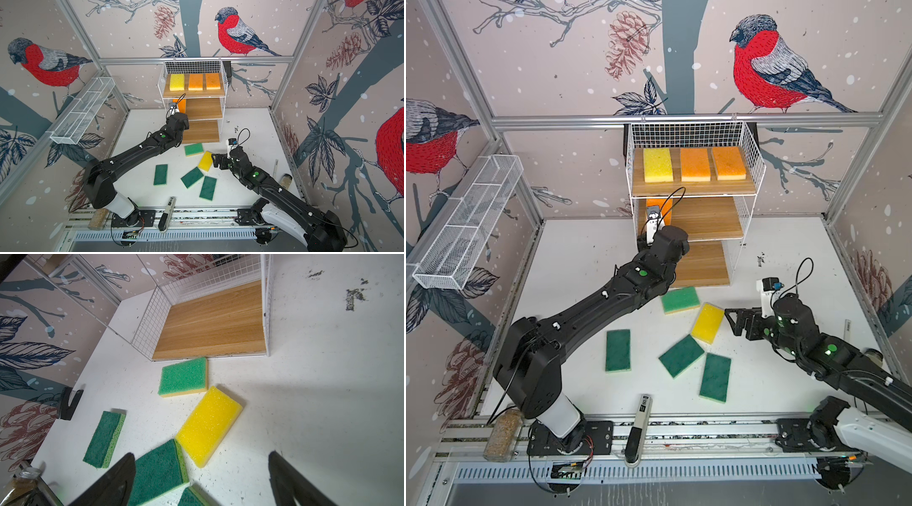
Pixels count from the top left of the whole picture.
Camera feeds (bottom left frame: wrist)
Does the extended centerline of the gripper come within 4 centimetres of the yellow sponge at (209,425)? Write 1 for yes and 0 for no.
0
From this vantage point, how far off is the yellow sponge at (209,425)? Report lengths in centimeters. A rough figure will do. Say it as you would aloud.
Twenty-four centimetres
